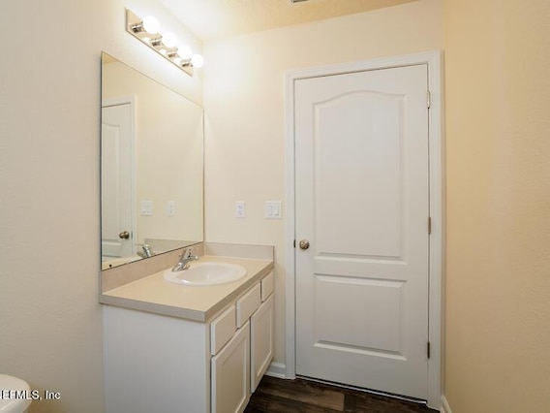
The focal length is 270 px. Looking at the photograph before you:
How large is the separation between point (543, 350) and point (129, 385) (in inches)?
60.1

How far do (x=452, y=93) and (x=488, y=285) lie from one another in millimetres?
1018

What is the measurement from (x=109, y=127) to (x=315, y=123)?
1.23 m

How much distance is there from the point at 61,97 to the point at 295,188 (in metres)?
1.34

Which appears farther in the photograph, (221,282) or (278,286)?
(278,286)

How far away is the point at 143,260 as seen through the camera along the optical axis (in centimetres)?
149

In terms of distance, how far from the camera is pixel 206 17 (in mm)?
1786

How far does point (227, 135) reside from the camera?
2021 millimetres

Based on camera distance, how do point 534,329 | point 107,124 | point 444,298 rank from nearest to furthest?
1. point 534,329
2. point 107,124
3. point 444,298

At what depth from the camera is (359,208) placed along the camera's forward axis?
1.78 m

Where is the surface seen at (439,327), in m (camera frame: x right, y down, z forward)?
(0.98, 0.72, 1.66)

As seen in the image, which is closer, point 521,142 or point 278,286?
point 521,142

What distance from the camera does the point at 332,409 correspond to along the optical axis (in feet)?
5.32

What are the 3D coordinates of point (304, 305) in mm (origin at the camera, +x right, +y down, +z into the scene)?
(202, 689, 1889)

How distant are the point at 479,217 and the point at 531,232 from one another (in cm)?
38

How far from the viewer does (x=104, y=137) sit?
125 cm

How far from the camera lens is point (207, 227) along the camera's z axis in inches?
81.4

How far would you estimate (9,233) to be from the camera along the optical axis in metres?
0.90

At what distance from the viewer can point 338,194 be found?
1.81m

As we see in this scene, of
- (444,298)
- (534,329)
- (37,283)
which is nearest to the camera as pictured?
(534,329)

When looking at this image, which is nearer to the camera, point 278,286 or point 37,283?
point 37,283

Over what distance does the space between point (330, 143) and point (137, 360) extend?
5.30ft

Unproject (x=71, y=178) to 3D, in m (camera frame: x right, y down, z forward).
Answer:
(-0.86, -0.12, 1.11)
